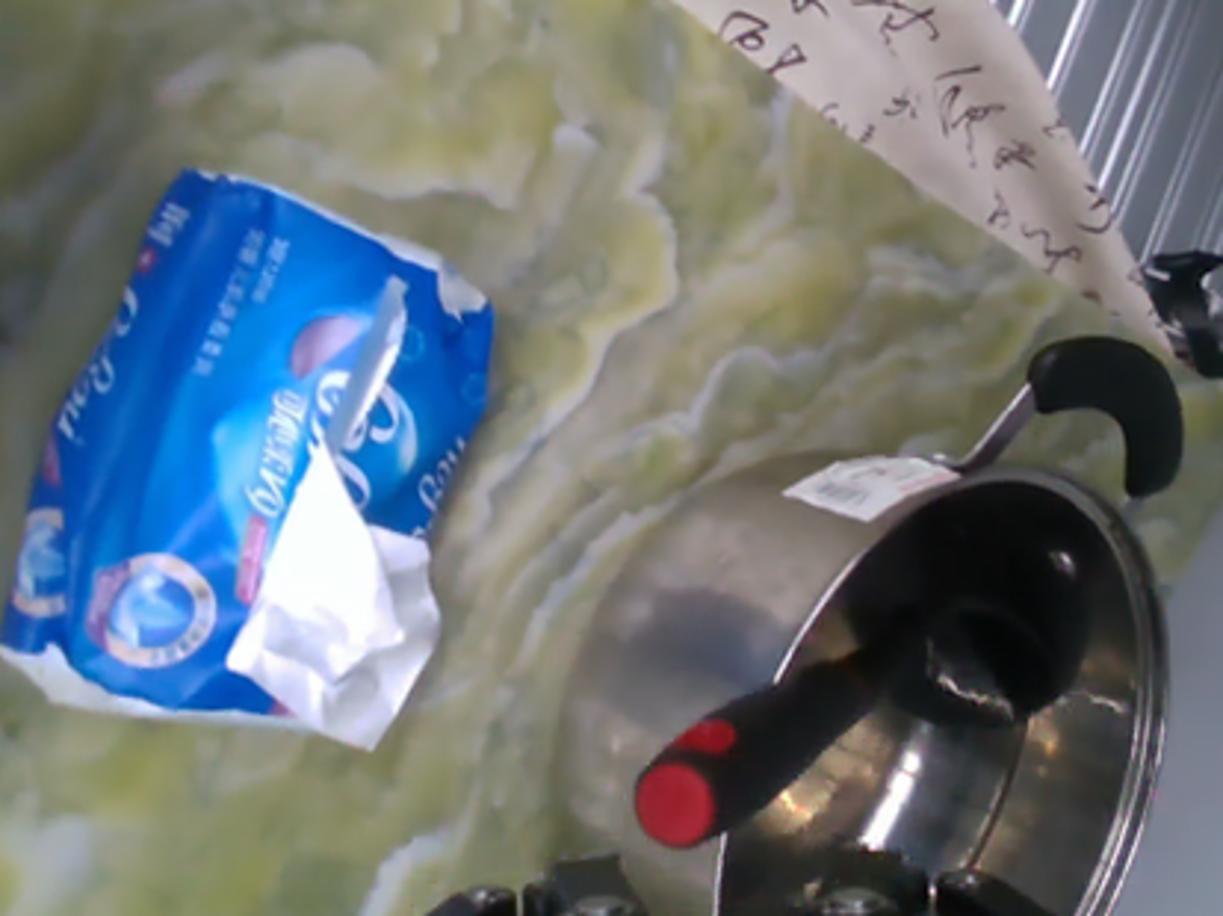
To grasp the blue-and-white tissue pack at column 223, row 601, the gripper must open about 10.6 cm.
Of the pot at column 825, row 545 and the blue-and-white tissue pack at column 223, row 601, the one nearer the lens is the blue-and-white tissue pack.
